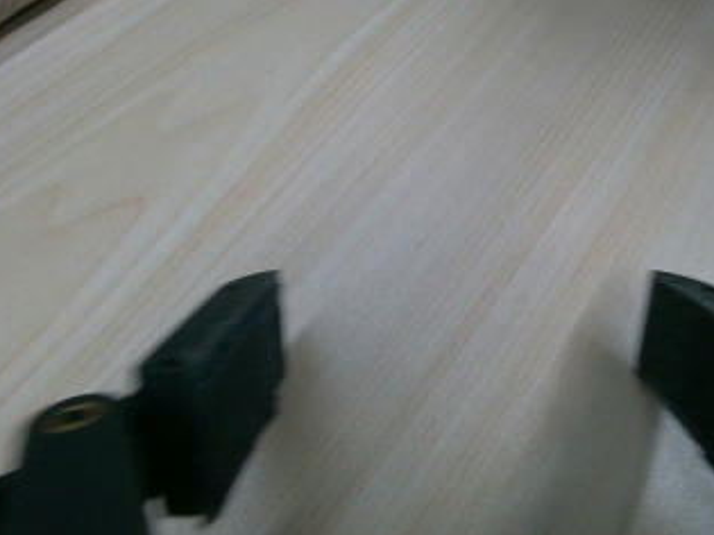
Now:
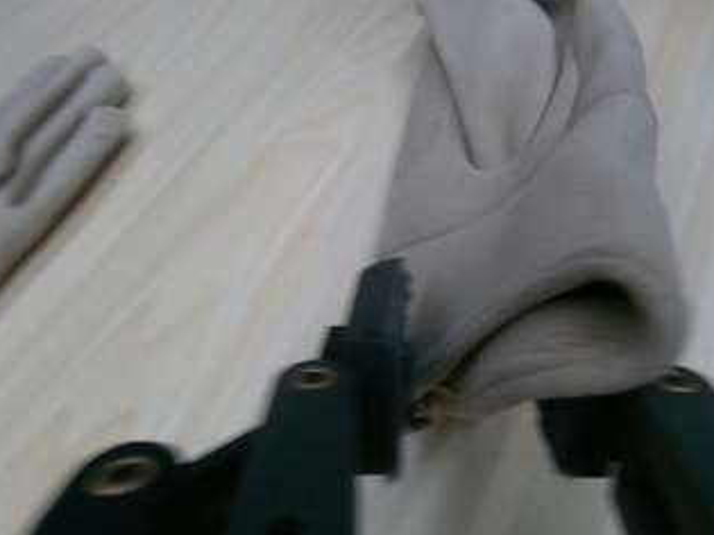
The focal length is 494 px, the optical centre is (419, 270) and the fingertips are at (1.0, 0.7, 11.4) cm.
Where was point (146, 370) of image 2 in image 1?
[162, 159]
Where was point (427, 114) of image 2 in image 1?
out of view
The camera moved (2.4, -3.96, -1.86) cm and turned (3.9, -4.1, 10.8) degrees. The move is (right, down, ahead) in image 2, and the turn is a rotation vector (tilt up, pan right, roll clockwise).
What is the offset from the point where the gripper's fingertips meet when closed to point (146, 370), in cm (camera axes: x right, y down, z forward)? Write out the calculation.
Match in image 1: (162, 159)
Lens distortion: small
Corrected for the turn = (162, 159) rotated by (-3.9, 4.1, -10.8) degrees = (195, 241)
Parallax in y = 241 - 370 = -129 px
Pixels from centre = 241 - 270 = -29 px
Depth = (focal length * move down - pixels from centre * move ahead) / parallax = (494 * (-3.96) - (-29) * (-1.86)) / (-129) = (-1956.24 - 53.94) / (-129) = -2010.18 / (-129) = 15.6 cm
Right of the camera = (x - centre x) * depth / focal length = (146 - 419) * 15.6 / 494 = -8.6 cm
Down from the camera = (y - centre y) * depth / focal length = (370 - 270) * 15.6 / 494 = 3.2 cm
Offset = (right, down, depth) - fingertips = (-8.6, 3.2, 15.6) - (1.0, 0.7, 11.4) = (-9.6, 2.5, 4.2) cm
Between the fingers? no
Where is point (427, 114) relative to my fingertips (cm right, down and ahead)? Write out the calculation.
Match in image 1: out of view, so can't triangulate
Estimated depth: about 18.3 cm
Right of the camera = (x - centre x) * depth / focal length = (427 - 419) * 18.3 / 494 = 0.3 cm
Down from the camera = (y - centre y) * depth / focal length = (114 - 270) * 18.3 / 494 = -5.8 cm
Offset = (right, down, depth) - fingertips = (0.3, -5.8, 18.3) - (1.0, 0.7, 11.4) = (-0.7, -6.5, 6.9) cm
Between the fingers? no
